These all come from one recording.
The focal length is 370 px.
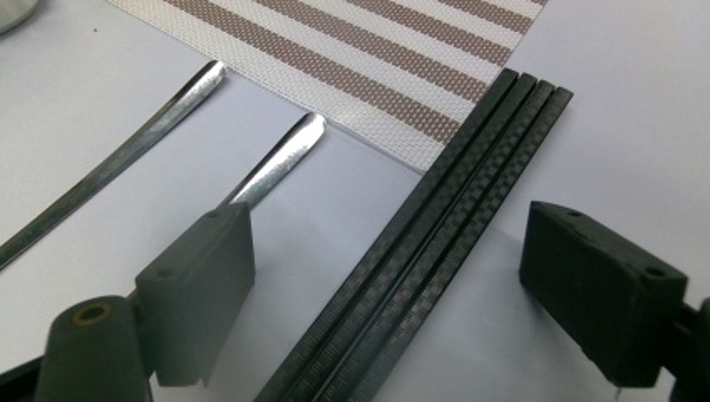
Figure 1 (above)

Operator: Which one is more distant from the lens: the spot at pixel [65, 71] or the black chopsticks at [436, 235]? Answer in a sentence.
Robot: Of the spot at pixel [65, 71] and the black chopsticks at [436, 235], the camera is farther from the spot at pixel [65, 71].
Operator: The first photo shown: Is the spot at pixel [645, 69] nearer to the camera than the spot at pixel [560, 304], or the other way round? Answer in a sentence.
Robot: Between the spot at pixel [645, 69] and the spot at pixel [560, 304], the nearer to the camera turns out to be the spot at pixel [560, 304].
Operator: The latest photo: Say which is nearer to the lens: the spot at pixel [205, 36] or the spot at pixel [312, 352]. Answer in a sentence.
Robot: Between the spot at pixel [205, 36] and the spot at pixel [312, 352], the lens is nearest to the spot at pixel [312, 352].
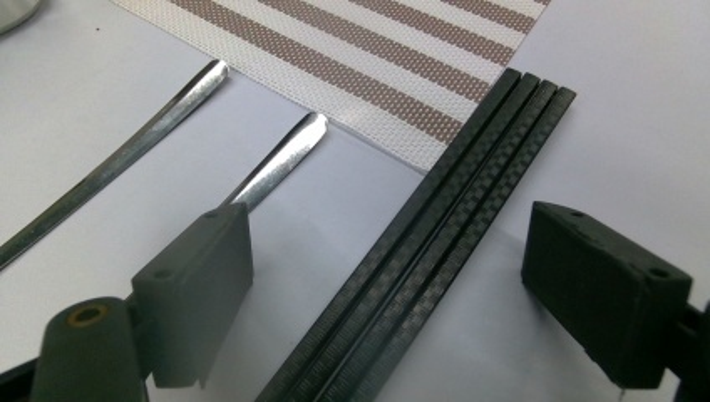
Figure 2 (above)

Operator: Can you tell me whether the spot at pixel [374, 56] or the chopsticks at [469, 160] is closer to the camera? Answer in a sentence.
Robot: Looking at the spot at pixel [374, 56] and the chopsticks at [469, 160], the camera sits closer to the chopsticks at [469, 160].
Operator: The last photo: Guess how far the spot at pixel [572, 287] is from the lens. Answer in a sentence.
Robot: The distance between the lens and the spot at pixel [572, 287] is 0.073 meters.
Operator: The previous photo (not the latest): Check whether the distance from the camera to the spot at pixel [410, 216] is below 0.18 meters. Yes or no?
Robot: Yes.
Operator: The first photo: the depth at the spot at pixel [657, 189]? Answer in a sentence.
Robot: The distance between the lens and the spot at pixel [657, 189] is 0.113 meters.
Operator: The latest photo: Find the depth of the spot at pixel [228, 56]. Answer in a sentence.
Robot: The spot at pixel [228, 56] lies at roughly 0.146 meters from the camera.
